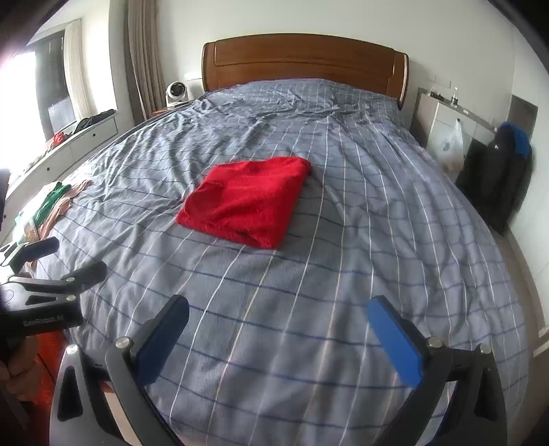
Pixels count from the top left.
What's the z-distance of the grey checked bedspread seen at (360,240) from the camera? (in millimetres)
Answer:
Close to 334 millimetres.
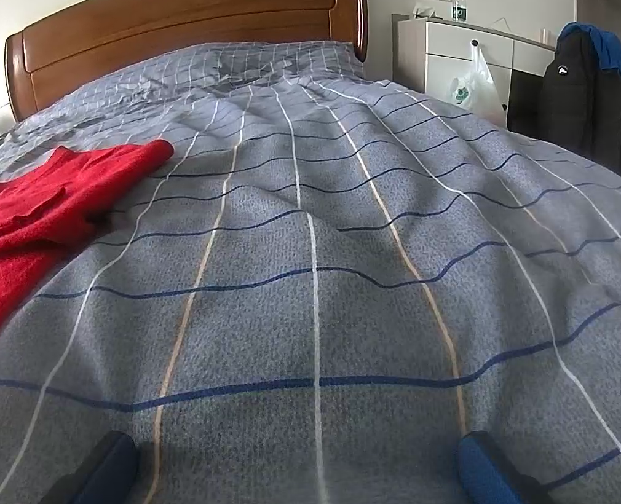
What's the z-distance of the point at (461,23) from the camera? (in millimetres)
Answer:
Close to 1290 millimetres.
